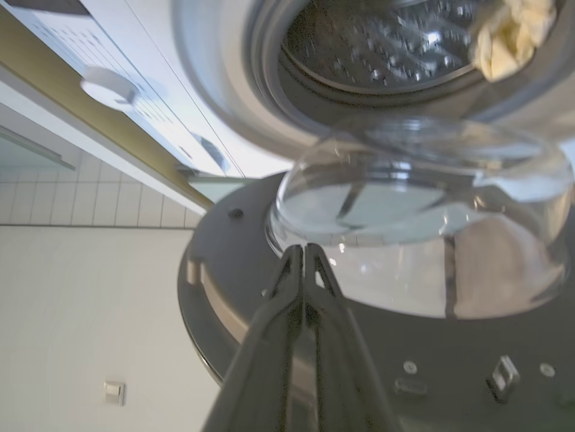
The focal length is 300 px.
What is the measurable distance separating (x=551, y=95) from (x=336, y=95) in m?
0.263

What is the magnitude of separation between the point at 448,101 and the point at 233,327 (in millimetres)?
386

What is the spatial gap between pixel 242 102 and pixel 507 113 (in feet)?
1.127

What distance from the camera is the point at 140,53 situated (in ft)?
0.952

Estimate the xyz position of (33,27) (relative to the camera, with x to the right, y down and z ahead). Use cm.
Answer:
(-26.0, -19.3, 29.7)

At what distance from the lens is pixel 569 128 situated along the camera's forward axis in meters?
0.364

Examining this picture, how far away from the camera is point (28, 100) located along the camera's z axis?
35.5 cm

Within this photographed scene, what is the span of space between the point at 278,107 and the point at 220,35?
0.117 m

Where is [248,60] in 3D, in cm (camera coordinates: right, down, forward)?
(-4.2, -16.7, 31.5)

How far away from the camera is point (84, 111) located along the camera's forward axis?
1.338ft

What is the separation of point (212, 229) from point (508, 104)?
1.264ft

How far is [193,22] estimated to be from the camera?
0.265 meters

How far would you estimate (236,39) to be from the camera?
11.22 inches

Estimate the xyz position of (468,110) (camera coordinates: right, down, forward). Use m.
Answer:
(0.239, -0.140, 0.368)

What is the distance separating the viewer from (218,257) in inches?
8.60

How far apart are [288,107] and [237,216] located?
194 mm

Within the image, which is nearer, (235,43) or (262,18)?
(262,18)

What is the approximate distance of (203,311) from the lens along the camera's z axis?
0.197 m

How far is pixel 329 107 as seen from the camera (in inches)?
15.82
